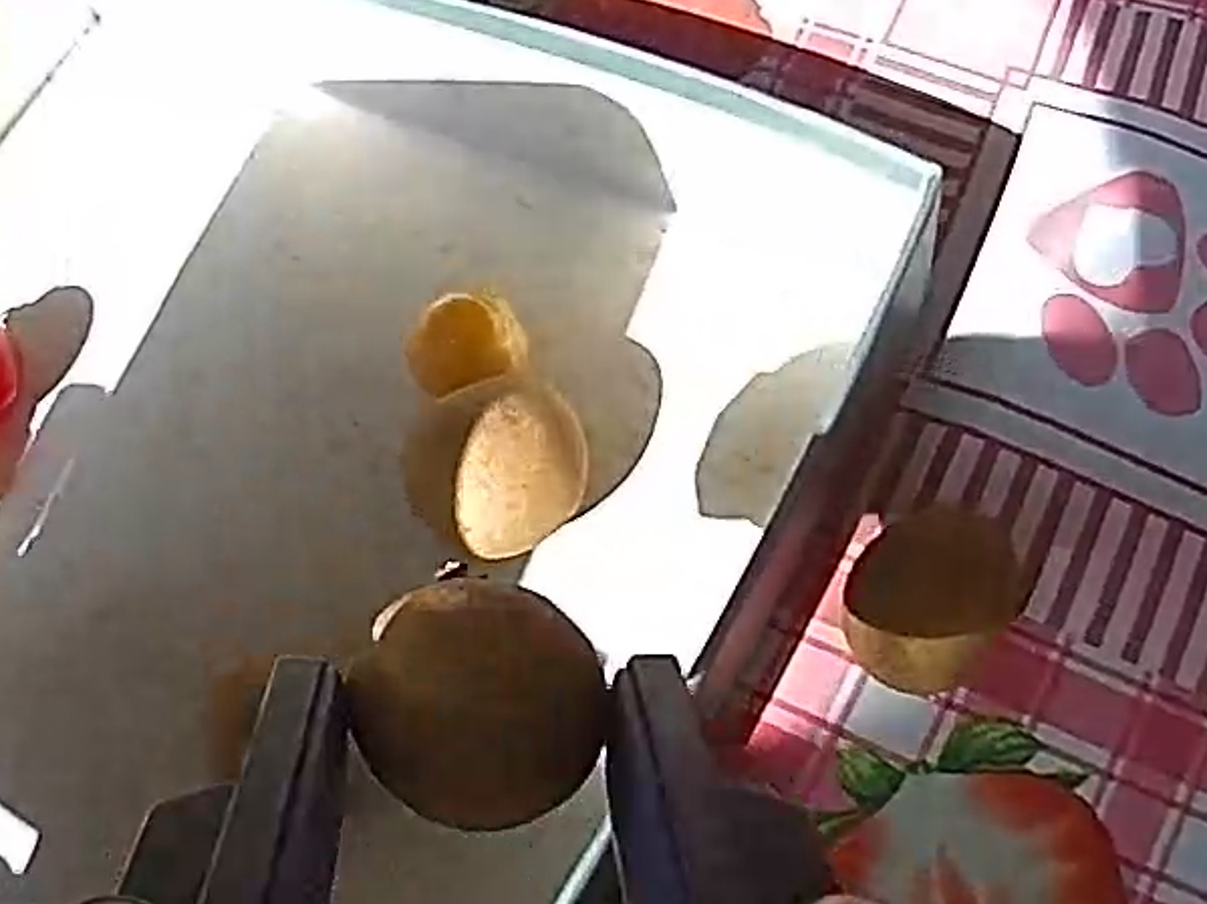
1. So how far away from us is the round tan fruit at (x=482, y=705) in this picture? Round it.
11 centimeters
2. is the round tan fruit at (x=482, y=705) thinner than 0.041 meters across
yes
